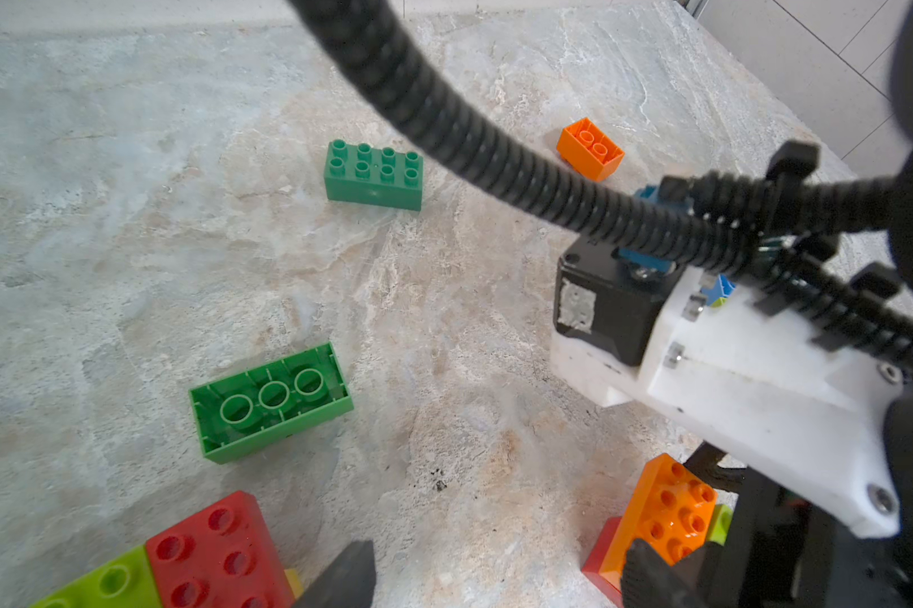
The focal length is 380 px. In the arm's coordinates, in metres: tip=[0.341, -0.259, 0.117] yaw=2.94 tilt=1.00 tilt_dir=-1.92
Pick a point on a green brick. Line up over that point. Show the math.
Green brick: at (271, 402)
Going straight down, the gripper lands at: (449, 559)
Offset right in the image: about -0.092 m
Offset up in the image: about 0.062 m
Image right, in the arm's axes = (cos(yaw), sin(yaw)) = (cos(2.94), sin(2.94)) = (-0.980, 0.200)
Image up, in the arm's axes = (-sin(yaw), cos(yaw)) = (-0.200, -0.980)
Move = offset right * image right + offset up * image up = -0.092 * (-0.980, 0.200) + 0.062 * (-0.200, -0.980) = (0.078, -0.079) m
New position = tip + move = (0.341, -0.259) + (0.078, -0.079) = (0.419, -0.338) m
Length of the move = sqrt(0.078^2 + (-0.079)^2) = 0.111 m
Lined up already (within 0.02 m)? 0.111 >= 0.02, so no
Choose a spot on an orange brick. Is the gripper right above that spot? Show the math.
Orange brick: at (587, 150)
Going straight down, the gripper lands at: (449, 559)
Offset right in the image: about 0.091 m
Offset up in the image: about 0.274 m
Image right, in the arm's axes = (cos(yaw), sin(yaw)) = (cos(2.94), sin(2.94)) = (-0.980, 0.200)
Image up, in the arm's axes = (-sin(yaw), cos(yaw)) = (-0.200, -0.980)
Move = offset right * image right + offset up * image up = 0.091 * (-0.980, 0.200) + 0.274 * (-0.200, -0.980) = (-0.144, -0.250) m
New position = tip + move = (0.341, -0.259) + (-0.144, -0.250) = (0.197, -0.509) m
Length of the move = sqrt((-0.144)^2 + (-0.250)^2) = 0.289 m
Lined up (within 0.02 m)? 0.289 >= 0.02, so no
